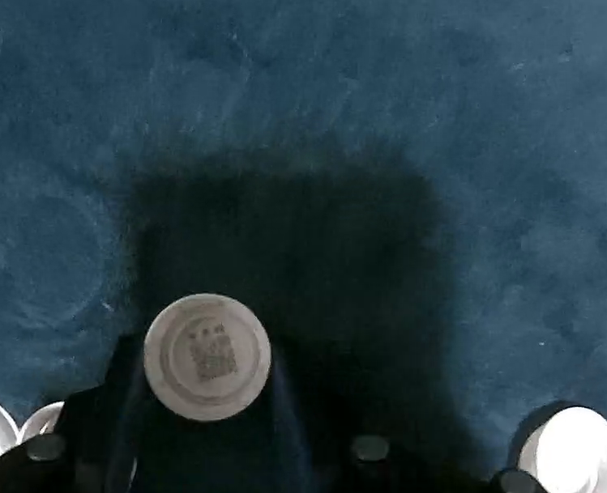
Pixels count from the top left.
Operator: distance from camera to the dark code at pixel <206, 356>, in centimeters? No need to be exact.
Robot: approximately 12 cm
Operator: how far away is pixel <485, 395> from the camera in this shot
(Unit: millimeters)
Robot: approximately 149 mm
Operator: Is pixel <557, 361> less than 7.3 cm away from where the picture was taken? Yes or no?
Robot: no
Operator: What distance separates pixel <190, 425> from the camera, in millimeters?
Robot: approximately 143 mm
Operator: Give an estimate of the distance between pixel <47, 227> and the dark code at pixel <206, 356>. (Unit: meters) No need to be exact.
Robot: approximately 0.07 m
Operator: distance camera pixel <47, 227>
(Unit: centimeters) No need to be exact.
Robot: approximately 15 cm
